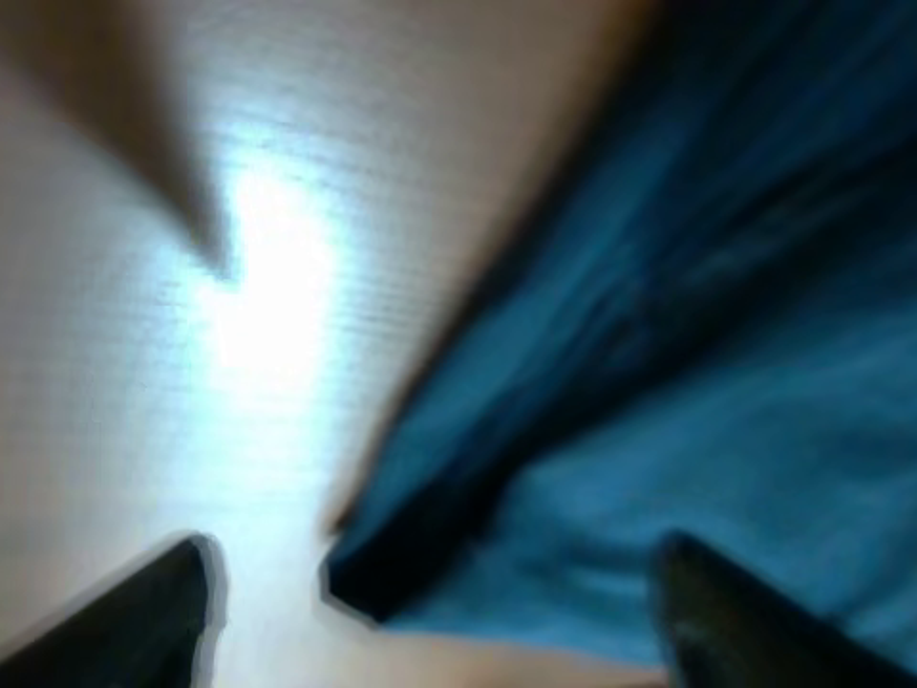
Input: Up or down from the gripper's aim in the wrist cam: how far to the navy cloth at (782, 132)? Report lengths in cm.
Output: Up by 5.8cm
Input: Robot, how far forward along the tool axis is the navy cloth from your fingertips? Report lengths in cm.
Output: 4.7cm
Input: Relative to the gripper, how far over to the left or right is the navy cloth? Report lengths in cm.
Output: Right by 6.4cm
